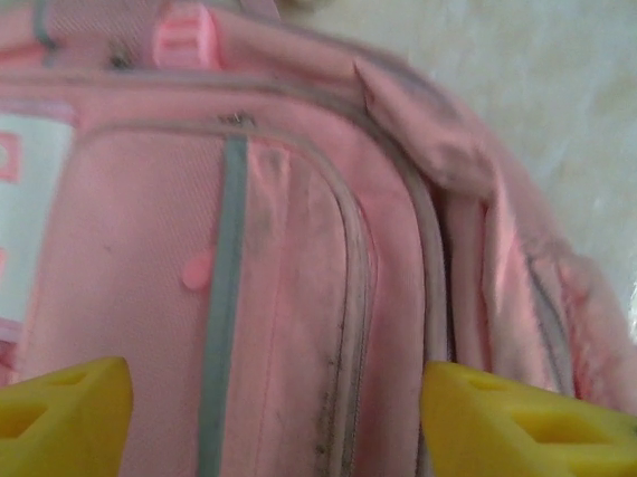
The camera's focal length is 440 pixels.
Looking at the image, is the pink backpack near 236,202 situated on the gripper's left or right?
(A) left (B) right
A

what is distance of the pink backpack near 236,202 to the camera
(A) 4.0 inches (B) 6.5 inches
B

